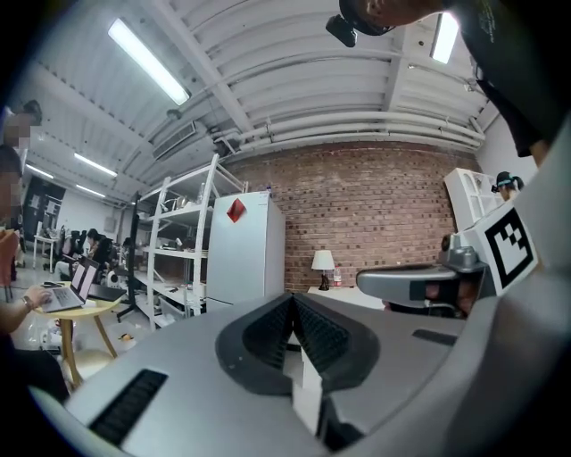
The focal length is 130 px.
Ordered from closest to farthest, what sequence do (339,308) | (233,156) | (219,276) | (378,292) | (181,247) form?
(339,308) → (378,292) → (219,276) → (181,247) → (233,156)

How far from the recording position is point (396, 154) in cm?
134.8

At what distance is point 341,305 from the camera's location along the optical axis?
0.077 meters

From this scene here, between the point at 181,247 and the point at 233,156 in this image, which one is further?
the point at 233,156

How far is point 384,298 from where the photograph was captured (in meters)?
0.116

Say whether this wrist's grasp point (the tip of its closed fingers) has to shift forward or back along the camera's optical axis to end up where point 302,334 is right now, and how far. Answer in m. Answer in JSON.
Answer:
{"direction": "back", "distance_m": 0.023}

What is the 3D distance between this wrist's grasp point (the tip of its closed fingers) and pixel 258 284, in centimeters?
82.4

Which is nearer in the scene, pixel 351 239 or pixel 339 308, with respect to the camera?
pixel 339 308

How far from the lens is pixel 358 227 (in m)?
1.316

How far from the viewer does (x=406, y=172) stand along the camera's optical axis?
50.10 inches

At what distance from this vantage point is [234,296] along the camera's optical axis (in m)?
0.861

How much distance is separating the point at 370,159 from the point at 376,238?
996 mm

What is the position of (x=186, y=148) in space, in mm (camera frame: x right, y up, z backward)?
(-1545, 1215, -1619)

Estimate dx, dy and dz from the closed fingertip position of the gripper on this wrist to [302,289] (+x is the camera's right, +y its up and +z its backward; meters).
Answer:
(0.144, -0.596, -1.217)

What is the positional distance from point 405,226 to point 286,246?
4.338ft

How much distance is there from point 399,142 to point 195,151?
118.22 inches

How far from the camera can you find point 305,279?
4.396ft

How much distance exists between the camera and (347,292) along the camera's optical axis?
1.034m

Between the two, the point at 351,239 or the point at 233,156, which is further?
the point at 233,156

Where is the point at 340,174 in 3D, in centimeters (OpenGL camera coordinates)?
(63.1, 63.2, -148.8)

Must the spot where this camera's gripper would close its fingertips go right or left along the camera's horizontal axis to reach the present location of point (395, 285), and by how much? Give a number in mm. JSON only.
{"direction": "right", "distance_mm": 98}

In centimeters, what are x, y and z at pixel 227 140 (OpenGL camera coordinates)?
(-83.1, 121.7, -161.0)

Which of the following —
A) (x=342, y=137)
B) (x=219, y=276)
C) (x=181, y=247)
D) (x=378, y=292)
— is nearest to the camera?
(x=378, y=292)

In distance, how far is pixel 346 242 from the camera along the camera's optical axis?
4.319 ft

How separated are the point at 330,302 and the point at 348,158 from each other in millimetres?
1847

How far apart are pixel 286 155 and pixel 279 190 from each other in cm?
55.6

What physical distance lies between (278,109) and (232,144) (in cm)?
81.7
